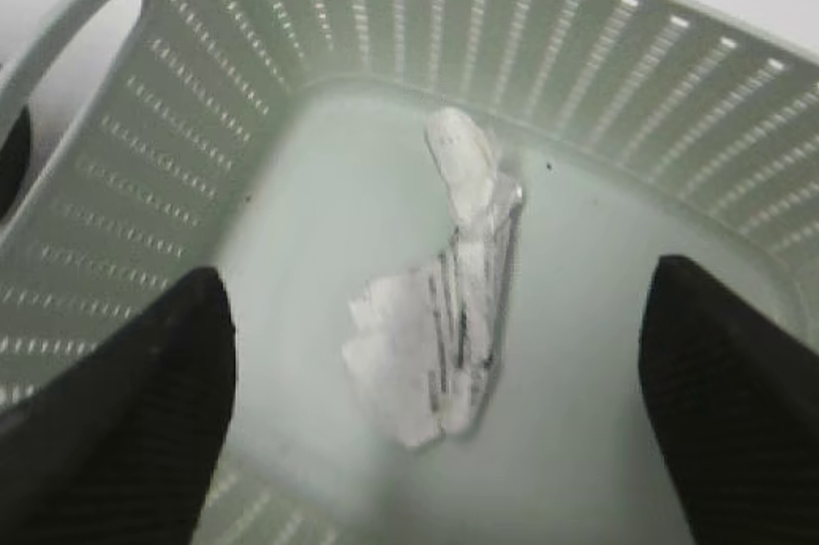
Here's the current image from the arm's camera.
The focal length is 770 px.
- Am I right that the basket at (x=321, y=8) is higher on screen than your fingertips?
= yes
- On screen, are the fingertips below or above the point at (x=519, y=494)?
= above
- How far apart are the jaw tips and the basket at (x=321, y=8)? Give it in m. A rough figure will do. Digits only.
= 0.12
